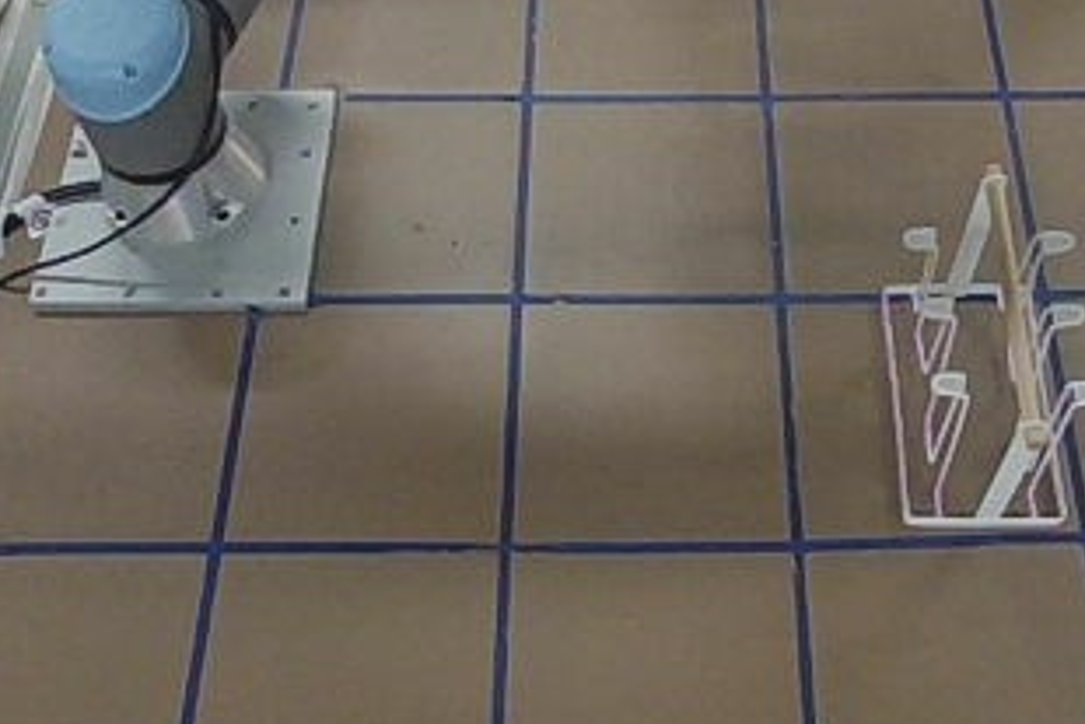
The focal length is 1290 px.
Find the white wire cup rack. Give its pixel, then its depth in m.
(978, 421), 1.116 m
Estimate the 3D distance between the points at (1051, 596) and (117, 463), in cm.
78.7
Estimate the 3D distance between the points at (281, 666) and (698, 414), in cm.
40.0
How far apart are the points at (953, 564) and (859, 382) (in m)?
0.182
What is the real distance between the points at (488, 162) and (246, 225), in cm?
23.6
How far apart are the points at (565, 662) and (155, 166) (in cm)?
54.3
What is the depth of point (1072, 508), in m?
1.074
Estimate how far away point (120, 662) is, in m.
1.018
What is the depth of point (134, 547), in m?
1.064
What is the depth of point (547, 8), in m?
1.361
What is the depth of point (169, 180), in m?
1.116
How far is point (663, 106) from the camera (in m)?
1.299
